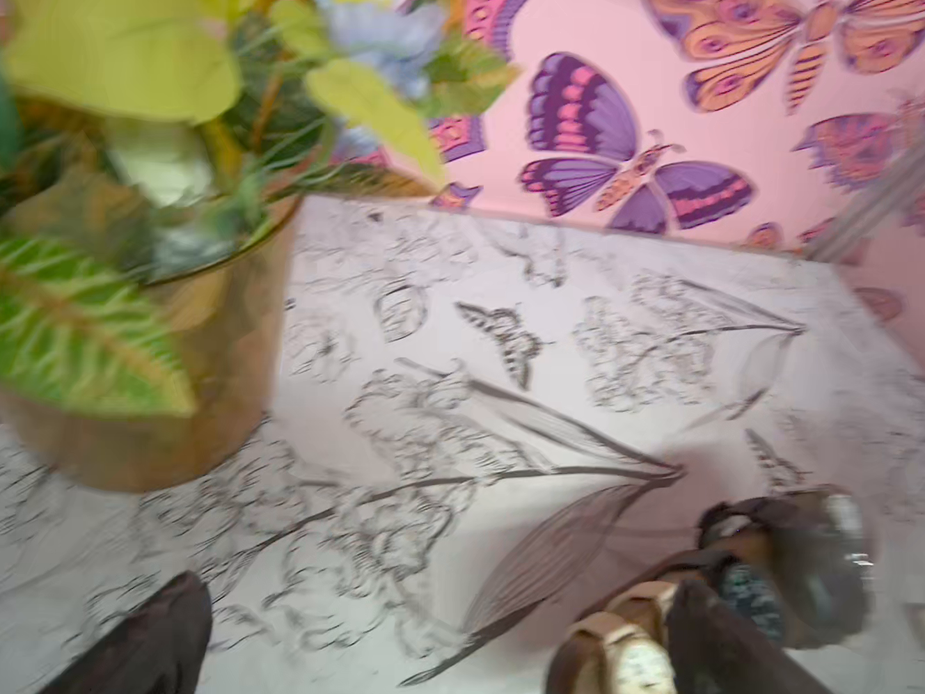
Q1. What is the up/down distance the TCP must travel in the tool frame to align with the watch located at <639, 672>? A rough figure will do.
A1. Down by 112mm.

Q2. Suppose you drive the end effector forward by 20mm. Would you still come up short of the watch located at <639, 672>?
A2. Yes.

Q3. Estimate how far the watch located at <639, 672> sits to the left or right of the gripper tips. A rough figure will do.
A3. Right by 82mm.

